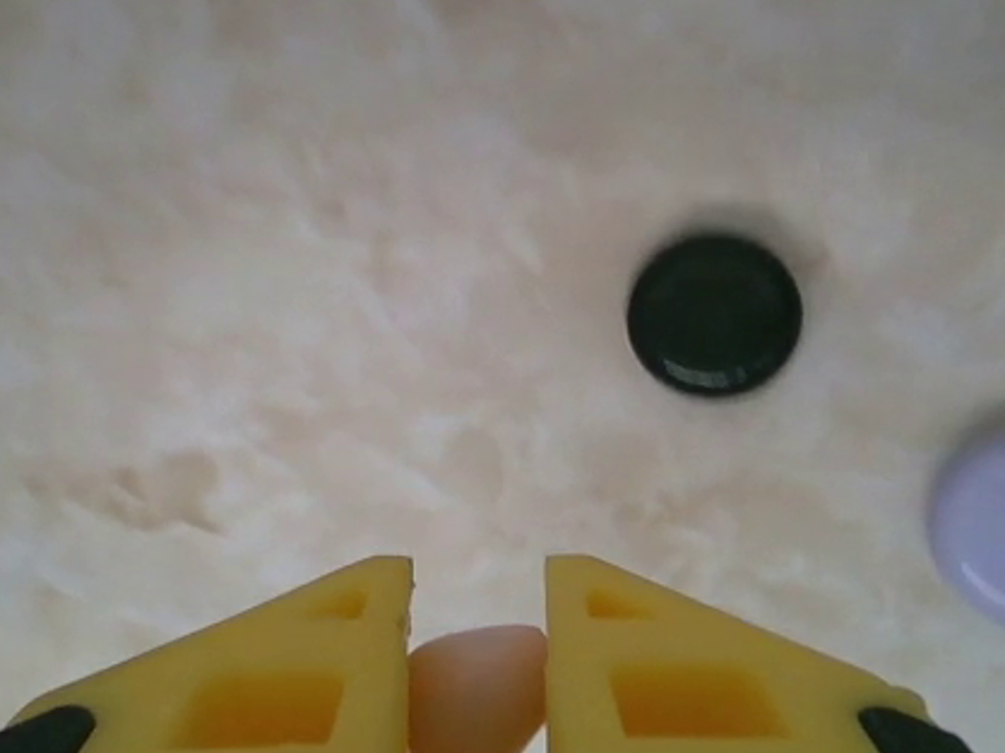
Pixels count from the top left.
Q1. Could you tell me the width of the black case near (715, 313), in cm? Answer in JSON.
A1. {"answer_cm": 4.8}

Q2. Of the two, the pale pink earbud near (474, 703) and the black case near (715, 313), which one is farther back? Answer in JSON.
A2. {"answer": "black case"}

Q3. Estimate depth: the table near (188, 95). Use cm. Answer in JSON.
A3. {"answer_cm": 34.8}

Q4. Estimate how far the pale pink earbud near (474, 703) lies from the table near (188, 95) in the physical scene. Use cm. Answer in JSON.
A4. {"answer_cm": 29.5}

